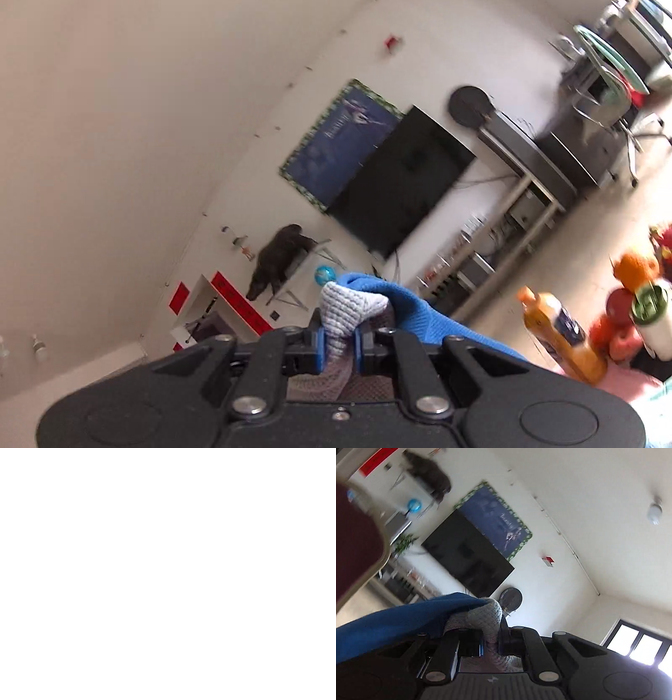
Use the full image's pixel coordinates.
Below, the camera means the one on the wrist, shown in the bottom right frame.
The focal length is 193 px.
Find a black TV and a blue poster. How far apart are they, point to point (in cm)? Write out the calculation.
Black TV: at (468, 557), depth ≈ 261.0 cm
Blue poster: at (497, 521), depth ≈ 270.0 cm
Difference across the image ≈ 66.4 cm
Depth difference = 270.0 − 261.0 = 9.0 cm
Total distance = √(difference across the image² + depth difference²) = √(66.4² + 9.0²) = 67.0 cm
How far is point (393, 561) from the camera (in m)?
2.156
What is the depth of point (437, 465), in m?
2.146
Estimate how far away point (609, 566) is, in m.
2.692
